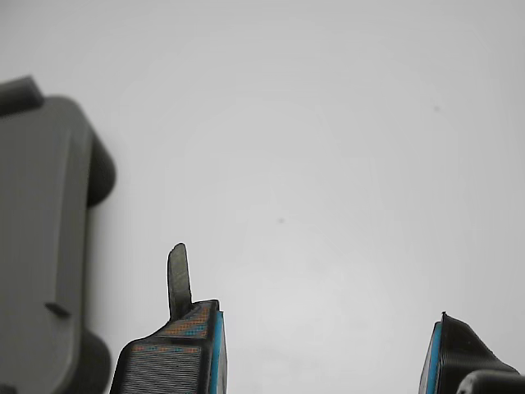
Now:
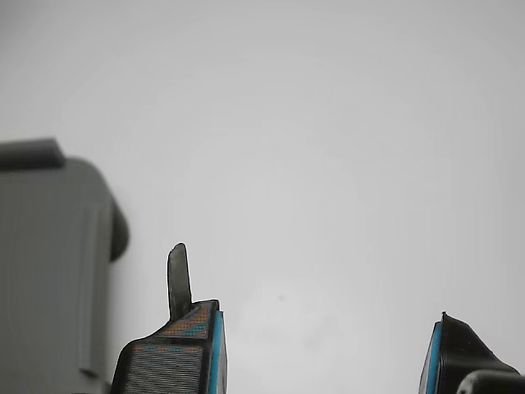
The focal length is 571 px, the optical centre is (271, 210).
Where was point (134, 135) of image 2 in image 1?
[119, 79]
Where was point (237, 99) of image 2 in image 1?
[224, 34]
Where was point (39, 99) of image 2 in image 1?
[26, 59]
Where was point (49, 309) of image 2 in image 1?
[22, 249]
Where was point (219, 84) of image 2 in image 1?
[205, 21]
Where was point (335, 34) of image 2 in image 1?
out of view
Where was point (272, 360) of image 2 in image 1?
[271, 296]
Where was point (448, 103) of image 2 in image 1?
[445, 22]
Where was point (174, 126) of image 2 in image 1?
[159, 66]
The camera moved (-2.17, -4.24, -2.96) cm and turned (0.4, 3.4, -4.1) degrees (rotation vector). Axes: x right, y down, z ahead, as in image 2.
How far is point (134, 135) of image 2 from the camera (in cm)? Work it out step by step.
Same point in image 1: (119, 79)
Lens distortion: too large to triangulate
Depth: about 38.9 cm
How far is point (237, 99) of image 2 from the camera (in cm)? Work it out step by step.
Same point in image 1: (224, 34)
Lens distortion: too large to triangulate
Depth: about 40.0 cm
